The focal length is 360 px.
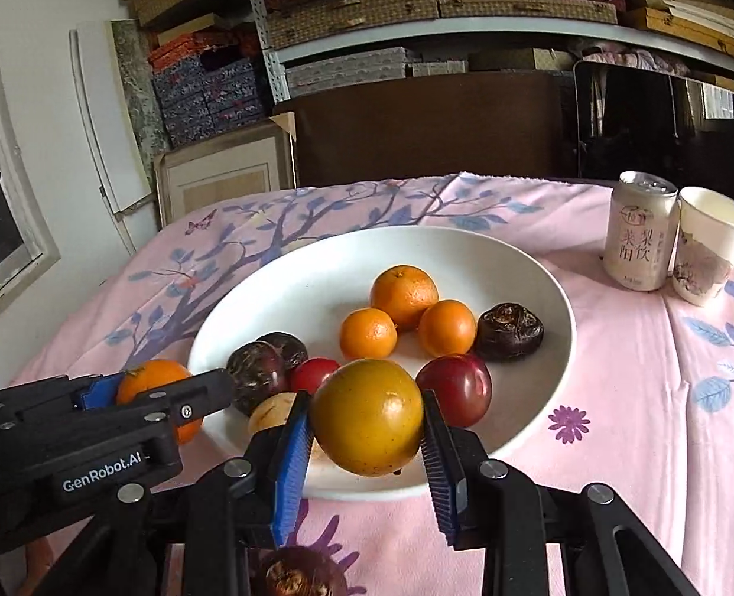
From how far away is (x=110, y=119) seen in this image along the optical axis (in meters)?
1.02

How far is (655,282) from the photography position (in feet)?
0.77

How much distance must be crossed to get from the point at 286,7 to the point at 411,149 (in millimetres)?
613

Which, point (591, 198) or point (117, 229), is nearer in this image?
point (591, 198)

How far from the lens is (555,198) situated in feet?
1.31

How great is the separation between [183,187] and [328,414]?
1402 millimetres

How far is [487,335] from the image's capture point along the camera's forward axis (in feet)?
0.69

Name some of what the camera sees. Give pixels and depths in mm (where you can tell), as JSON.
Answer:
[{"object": "drink can", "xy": [640, 231], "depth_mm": 221}, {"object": "pale fruit", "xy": [273, 414], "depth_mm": 165}, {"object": "yellow-brown round fruit", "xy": [368, 417], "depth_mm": 96}, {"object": "dark chestnut", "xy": [300, 586], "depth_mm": 114}, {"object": "paper cup", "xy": [711, 246]}]

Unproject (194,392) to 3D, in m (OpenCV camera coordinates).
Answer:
(-0.073, 0.039, 0.137)

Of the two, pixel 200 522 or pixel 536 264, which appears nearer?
pixel 200 522

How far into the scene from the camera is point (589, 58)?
745 mm

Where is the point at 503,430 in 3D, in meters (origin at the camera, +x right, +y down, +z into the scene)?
(0.065, 0.063, 0.157)

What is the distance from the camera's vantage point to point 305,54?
0.95 m

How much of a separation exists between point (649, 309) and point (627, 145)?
2.638ft

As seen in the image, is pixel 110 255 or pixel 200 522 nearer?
pixel 200 522

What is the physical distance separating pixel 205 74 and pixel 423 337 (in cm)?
142.2

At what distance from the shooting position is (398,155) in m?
1.04

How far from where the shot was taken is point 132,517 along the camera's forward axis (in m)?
0.05
